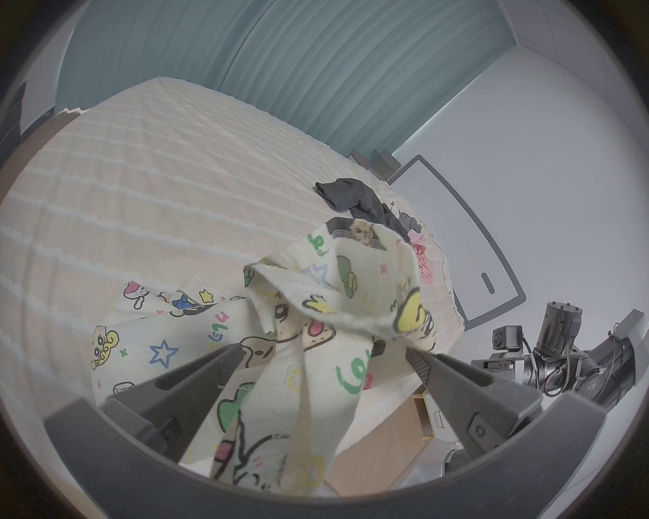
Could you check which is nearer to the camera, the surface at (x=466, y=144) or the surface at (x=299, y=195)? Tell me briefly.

The nearer one is the surface at (x=299, y=195).

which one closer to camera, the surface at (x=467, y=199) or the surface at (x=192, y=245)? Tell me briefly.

Closer: the surface at (x=192, y=245)

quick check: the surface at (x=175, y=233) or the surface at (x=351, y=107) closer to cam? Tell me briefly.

The surface at (x=175, y=233).

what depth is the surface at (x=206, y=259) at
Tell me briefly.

That's 10 inches.

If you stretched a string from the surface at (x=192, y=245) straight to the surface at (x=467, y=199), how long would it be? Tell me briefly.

It comes to 62 inches.

